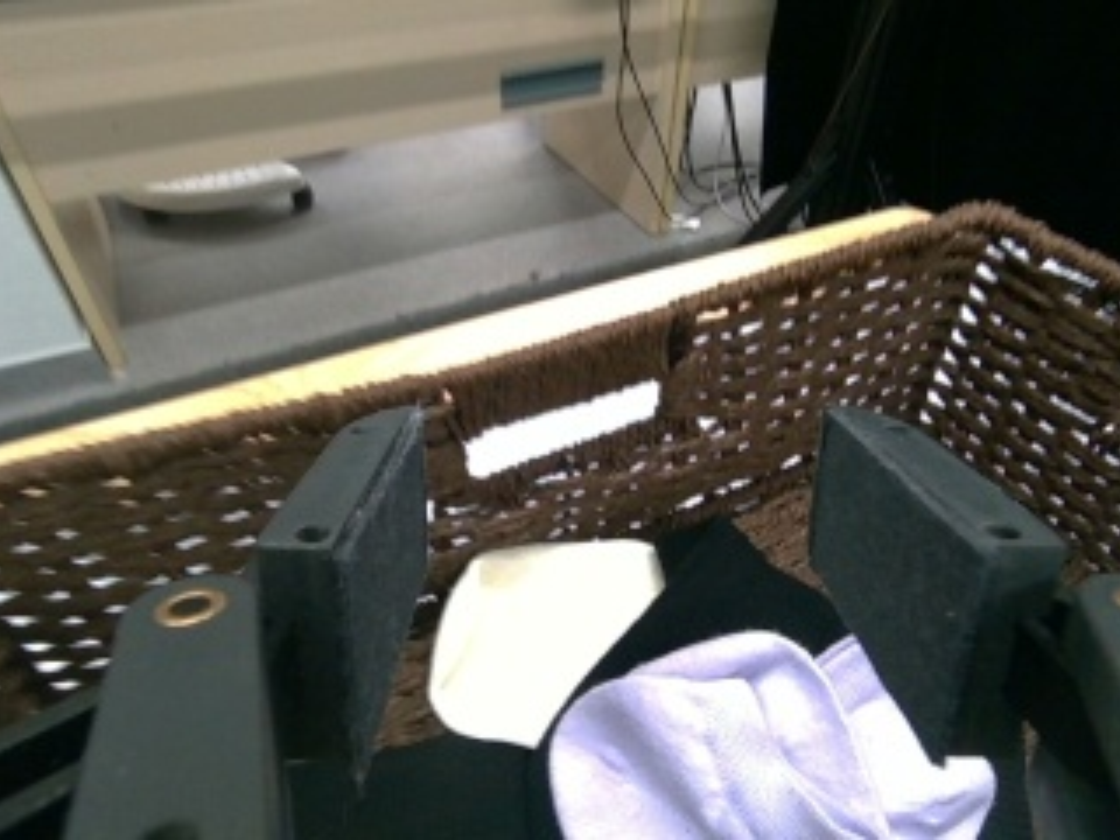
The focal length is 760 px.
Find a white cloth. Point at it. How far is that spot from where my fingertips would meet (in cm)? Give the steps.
Where the fingertips would meet: pixel (608, 470), depth ~ 11.4 cm
White cloth: pixel (544, 603), depth ~ 27.9 cm
Ahead = object depth - fingertip depth = 27.9 - 11.4 = 16.5 cm
Right of the fingertips ~ -0.9 cm
Down from the fingertips ~ 6.0 cm
Total distance = sqrt(ahead**2 + right**2 + down**2) = sqrt(16.5**2 + (-0.9)**2 + 6.0**2) = 17.6 cm
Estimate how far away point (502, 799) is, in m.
0.235
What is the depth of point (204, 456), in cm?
21.5
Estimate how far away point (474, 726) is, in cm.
24.9
